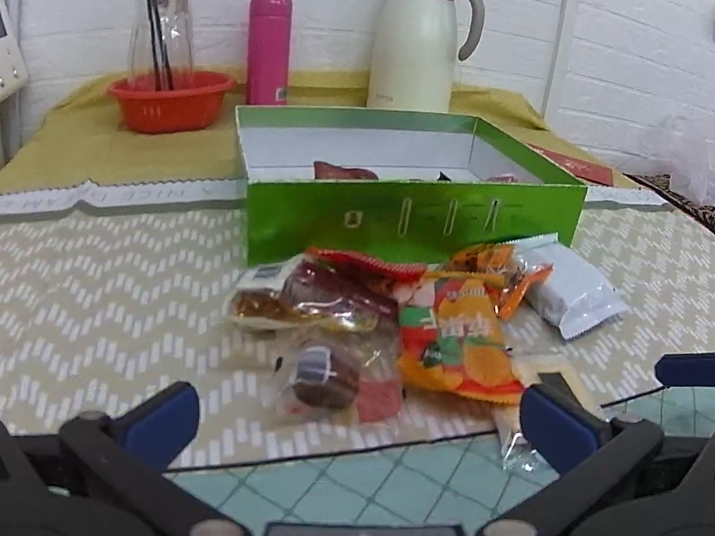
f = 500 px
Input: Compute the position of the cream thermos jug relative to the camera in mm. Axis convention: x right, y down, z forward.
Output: (67, -284, 710)
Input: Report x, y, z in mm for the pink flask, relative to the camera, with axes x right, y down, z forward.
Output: (-137, -364, 634)
